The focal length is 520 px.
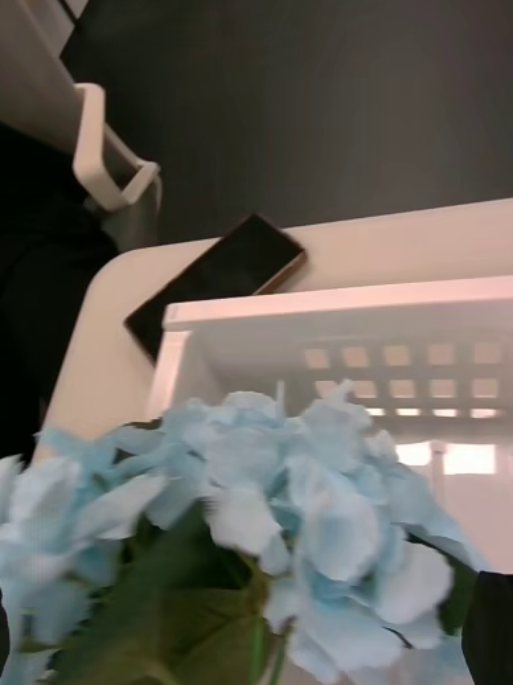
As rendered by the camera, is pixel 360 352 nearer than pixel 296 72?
Yes

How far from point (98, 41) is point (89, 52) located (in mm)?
80

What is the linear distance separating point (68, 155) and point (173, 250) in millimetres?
524

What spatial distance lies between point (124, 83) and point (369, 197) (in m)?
1.387

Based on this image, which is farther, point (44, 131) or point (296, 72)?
point (296, 72)

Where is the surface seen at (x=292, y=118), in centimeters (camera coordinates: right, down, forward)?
(12.2, -75.9, 173.8)

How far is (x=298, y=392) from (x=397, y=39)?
1808mm

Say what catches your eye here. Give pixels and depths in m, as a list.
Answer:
- dark phone (214, 286): 0.470 m

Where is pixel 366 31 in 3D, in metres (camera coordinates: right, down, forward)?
(0.393, -1.113, 1.826)

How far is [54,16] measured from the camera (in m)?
2.583

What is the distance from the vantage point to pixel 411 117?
5.101ft

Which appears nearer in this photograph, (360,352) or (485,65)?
(360,352)

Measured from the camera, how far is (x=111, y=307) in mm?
517

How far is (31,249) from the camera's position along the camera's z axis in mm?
766

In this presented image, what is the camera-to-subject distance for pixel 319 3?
2020mm

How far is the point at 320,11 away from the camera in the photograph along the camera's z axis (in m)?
1.992

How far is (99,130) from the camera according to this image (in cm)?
87.4

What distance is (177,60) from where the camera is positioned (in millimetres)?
2179
